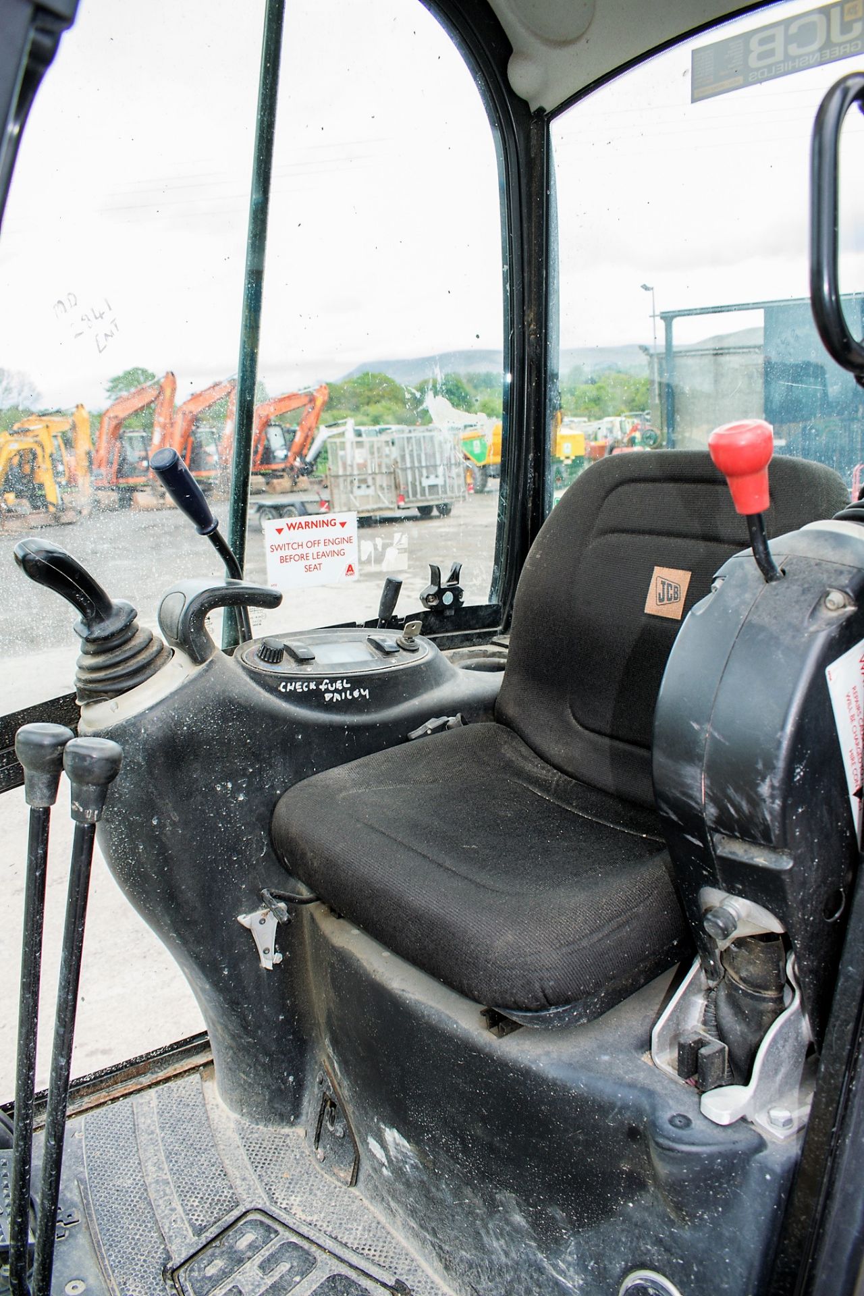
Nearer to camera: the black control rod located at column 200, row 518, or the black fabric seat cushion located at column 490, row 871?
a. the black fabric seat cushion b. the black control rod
a
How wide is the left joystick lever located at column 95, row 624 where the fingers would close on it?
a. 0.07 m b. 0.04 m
a
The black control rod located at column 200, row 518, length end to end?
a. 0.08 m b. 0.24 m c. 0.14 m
b
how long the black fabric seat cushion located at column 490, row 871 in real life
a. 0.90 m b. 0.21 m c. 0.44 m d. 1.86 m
c
